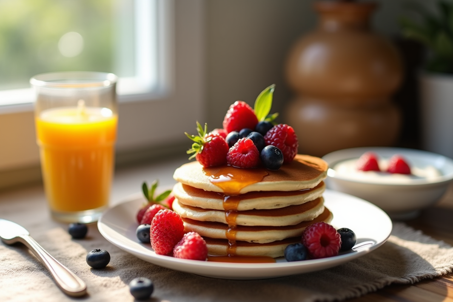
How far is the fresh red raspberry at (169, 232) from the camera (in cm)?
68.6
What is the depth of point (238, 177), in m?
0.696
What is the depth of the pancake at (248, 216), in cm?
68.9
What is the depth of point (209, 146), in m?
0.713
